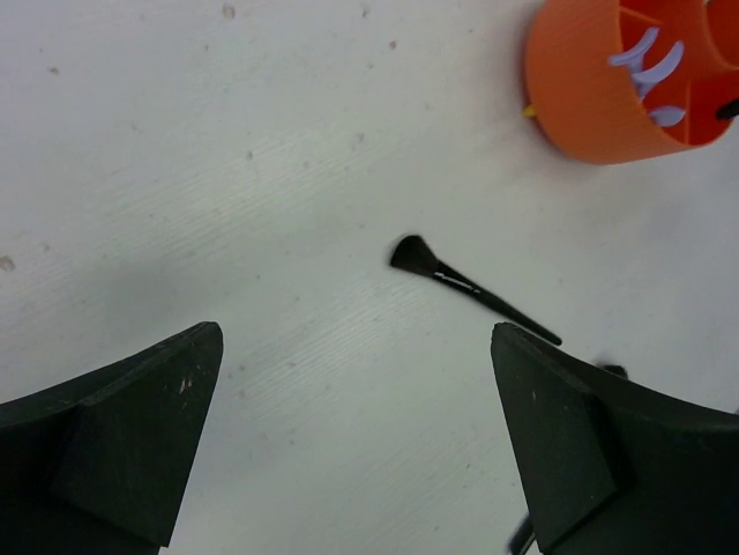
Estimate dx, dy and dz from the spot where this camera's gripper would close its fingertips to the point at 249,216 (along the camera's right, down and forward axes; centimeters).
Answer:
(-6.6, -5.6, 11.6)

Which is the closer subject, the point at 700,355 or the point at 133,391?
the point at 133,391

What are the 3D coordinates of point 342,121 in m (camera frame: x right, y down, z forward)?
(-0.019, -0.103, 0.288)

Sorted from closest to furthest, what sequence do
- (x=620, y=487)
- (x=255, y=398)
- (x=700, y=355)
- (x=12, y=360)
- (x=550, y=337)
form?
(x=620, y=487) → (x=12, y=360) → (x=255, y=398) → (x=550, y=337) → (x=700, y=355)

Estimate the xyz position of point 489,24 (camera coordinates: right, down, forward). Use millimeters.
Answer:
(88, -195, 337)

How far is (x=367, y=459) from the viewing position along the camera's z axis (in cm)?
30.6

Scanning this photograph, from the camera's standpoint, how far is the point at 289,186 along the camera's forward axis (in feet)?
0.90

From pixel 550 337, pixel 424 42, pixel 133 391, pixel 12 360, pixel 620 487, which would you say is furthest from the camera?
pixel 550 337

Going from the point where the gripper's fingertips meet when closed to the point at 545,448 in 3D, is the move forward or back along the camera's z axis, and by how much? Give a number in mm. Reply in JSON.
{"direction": "back", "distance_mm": 45}

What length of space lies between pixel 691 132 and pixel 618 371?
205 millimetres

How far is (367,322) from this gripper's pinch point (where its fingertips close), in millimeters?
153

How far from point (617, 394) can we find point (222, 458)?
238 millimetres

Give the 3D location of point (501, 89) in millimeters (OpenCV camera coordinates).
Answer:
(99, -149, 344)

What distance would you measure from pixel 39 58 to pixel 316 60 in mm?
145

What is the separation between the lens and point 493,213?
13.58 inches

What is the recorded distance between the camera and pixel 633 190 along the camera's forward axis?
41.6cm

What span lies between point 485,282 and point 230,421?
0.20 m

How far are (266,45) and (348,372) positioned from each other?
20.7cm

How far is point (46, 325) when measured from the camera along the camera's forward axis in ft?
0.73

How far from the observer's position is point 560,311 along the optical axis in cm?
38.0

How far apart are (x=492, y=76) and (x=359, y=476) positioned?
0.31m

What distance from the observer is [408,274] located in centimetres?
31.4

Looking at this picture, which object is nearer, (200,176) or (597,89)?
(200,176)

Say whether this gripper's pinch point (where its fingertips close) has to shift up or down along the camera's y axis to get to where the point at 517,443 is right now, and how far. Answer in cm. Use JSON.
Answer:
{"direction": "down", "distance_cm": 2.8}

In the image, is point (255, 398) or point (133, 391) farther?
point (255, 398)

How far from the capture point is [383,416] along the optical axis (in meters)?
0.31

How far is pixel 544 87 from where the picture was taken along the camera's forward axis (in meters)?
0.32
